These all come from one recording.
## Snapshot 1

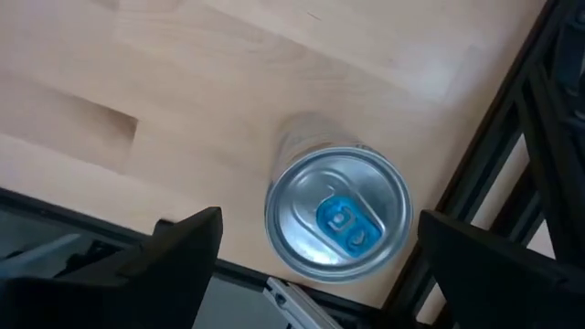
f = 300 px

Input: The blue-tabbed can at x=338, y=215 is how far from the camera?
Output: 10.3 cm
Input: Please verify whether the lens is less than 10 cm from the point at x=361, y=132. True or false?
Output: False
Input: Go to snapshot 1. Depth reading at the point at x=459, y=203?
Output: 23.2 cm
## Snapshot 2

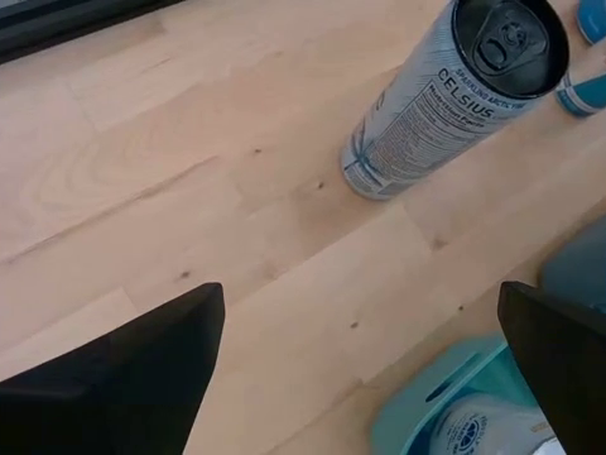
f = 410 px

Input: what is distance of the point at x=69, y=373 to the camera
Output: 6.2 cm
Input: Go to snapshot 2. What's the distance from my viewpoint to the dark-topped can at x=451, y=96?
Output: 16.8 cm
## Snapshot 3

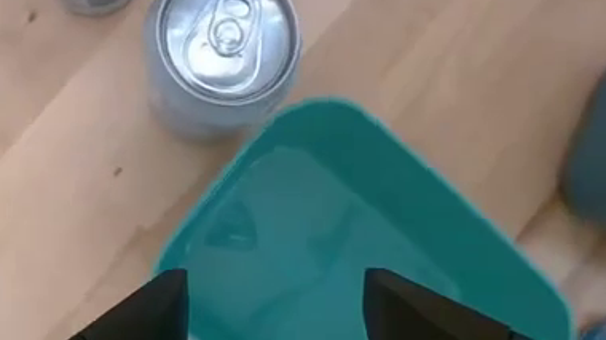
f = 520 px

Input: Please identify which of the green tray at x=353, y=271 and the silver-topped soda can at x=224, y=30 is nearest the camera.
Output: The silver-topped soda can
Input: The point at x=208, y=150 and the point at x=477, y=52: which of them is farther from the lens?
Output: The point at x=477, y=52
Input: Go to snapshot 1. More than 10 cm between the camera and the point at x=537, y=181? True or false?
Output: True
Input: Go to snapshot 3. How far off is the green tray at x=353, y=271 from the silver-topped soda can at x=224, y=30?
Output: 19.3 cm
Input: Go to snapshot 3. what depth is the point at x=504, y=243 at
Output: 27.7 cm
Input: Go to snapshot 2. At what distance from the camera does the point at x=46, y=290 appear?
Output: 25.3 cm
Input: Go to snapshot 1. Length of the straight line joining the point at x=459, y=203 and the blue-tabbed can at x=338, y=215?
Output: 17.3 cm
